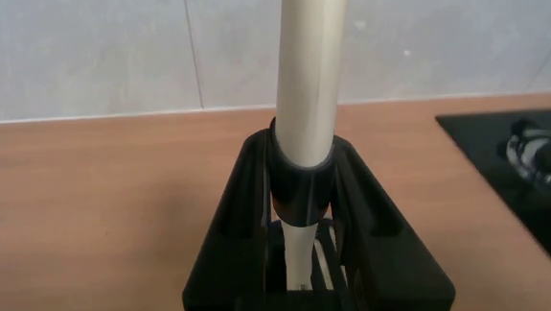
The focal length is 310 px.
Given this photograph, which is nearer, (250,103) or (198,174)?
(198,174)

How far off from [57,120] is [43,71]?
0.079 meters

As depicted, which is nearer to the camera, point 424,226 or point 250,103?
point 424,226

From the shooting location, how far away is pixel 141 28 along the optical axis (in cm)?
45.0

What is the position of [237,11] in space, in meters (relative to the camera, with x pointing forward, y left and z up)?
(0.443, 0.055, 0.207)

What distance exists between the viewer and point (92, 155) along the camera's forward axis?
18.01 inches

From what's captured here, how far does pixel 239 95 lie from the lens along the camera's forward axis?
0.542 m

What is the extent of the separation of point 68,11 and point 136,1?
0.311 feet

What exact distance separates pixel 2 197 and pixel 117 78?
0.232m

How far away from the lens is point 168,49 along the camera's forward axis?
47.7 centimetres

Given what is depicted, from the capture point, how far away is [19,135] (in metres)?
0.481

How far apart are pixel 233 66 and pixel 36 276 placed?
0.378 metres

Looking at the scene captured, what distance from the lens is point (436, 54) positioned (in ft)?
1.752

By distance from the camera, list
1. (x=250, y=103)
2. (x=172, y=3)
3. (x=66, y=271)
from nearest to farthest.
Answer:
(x=66, y=271) → (x=172, y=3) → (x=250, y=103)

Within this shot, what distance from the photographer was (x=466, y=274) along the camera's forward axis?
34.0 centimetres

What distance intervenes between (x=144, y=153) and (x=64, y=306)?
22.1 cm

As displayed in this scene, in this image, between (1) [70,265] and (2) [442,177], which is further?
(2) [442,177]

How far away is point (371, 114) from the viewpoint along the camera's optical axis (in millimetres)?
521

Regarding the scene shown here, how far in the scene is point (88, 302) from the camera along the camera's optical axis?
1.043ft

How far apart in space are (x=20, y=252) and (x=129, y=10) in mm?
338

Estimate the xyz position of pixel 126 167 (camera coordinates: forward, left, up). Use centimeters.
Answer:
(44.5, 21.6, -1.7)

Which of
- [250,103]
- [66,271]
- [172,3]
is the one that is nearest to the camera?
[66,271]

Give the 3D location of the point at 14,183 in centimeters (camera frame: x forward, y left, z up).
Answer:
(41.8, 35.8, -3.9)
